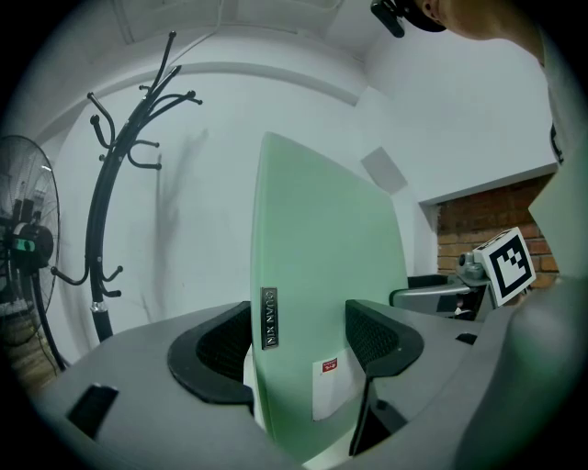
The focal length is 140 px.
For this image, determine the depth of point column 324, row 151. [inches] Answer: 23.3
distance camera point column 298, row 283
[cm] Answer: 9.8
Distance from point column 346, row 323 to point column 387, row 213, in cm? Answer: 14.7
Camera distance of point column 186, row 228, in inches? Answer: 16.0
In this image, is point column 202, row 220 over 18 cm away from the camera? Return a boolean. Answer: True
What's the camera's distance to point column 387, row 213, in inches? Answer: 6.6
